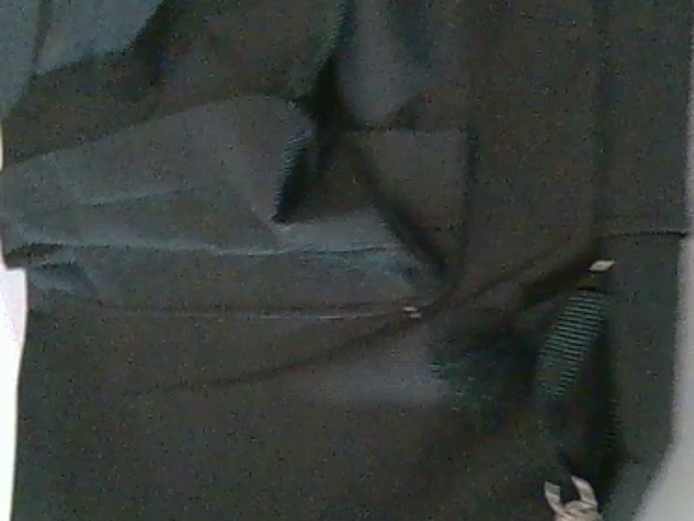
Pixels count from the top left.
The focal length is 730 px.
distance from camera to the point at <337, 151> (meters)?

Its depth is about 0.21 meters.

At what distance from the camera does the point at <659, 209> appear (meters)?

Its depth is about 0.16 meters.

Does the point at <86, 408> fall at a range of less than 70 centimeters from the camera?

yes

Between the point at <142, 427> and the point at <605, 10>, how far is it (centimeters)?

About 22 centimeters.

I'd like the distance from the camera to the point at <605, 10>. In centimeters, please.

17 centimeters.

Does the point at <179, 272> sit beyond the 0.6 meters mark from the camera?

no

